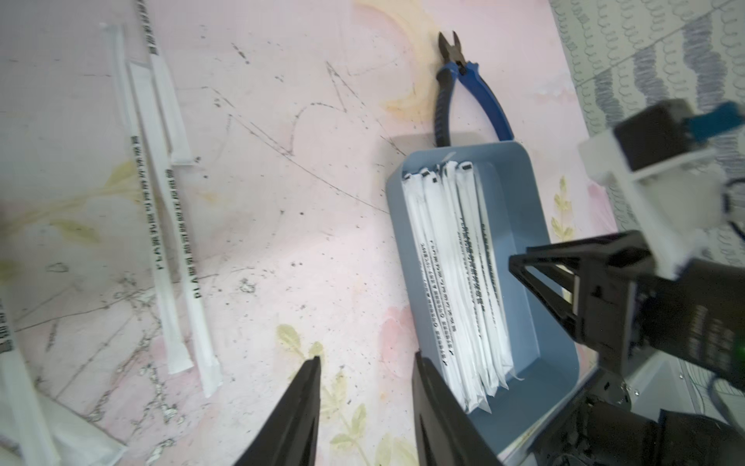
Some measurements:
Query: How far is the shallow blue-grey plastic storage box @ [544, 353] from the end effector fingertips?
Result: 32.7 cm
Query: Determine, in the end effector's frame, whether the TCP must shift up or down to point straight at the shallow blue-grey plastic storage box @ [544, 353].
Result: down
